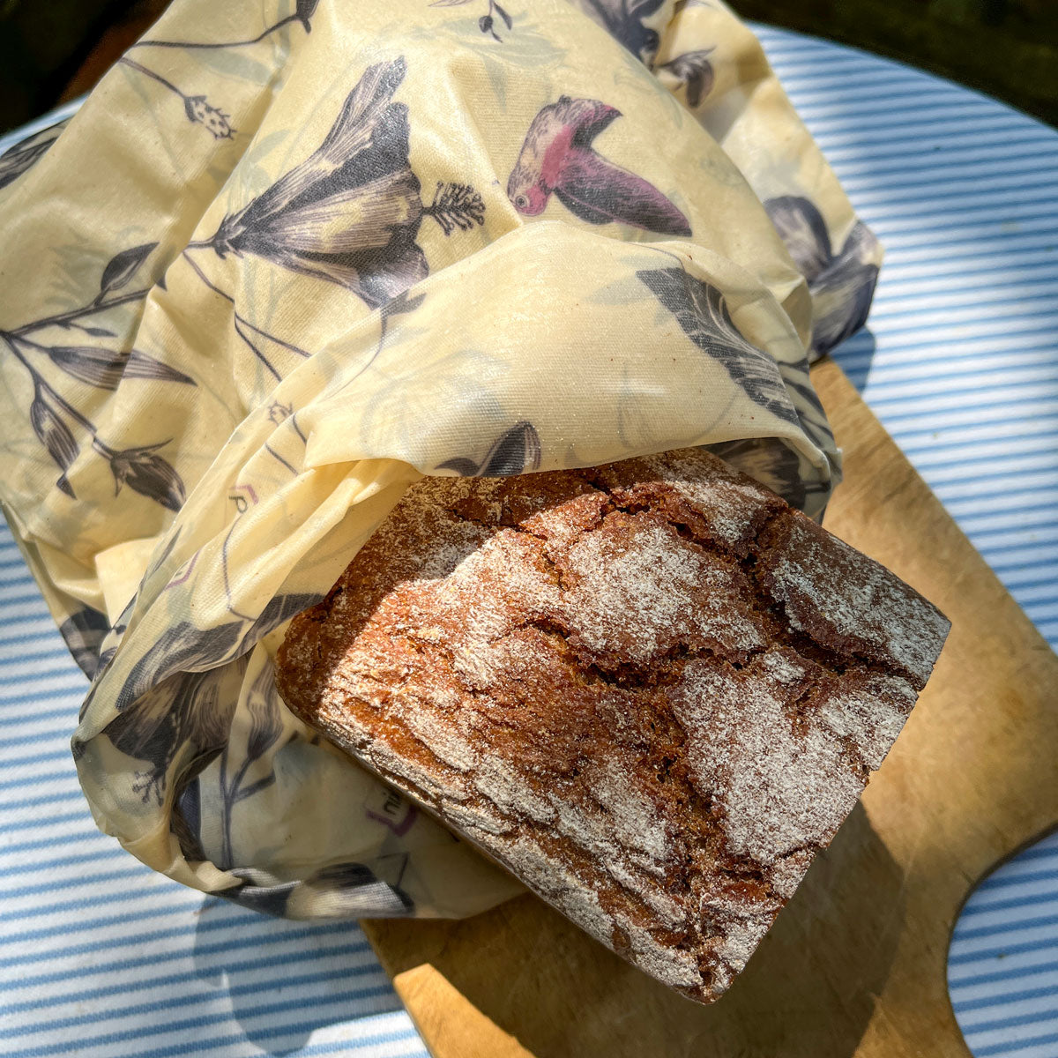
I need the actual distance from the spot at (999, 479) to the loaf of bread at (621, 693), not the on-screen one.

They're about 251 mm apart.

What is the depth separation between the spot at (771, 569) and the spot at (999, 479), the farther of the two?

Something like 164 mm.

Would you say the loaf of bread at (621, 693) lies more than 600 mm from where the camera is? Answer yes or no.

no

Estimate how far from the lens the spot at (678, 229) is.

It's roughly 457 mm from the lens.

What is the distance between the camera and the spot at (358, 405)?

Approximately 402 mm.

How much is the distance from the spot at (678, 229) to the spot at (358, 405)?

About 127 mm.

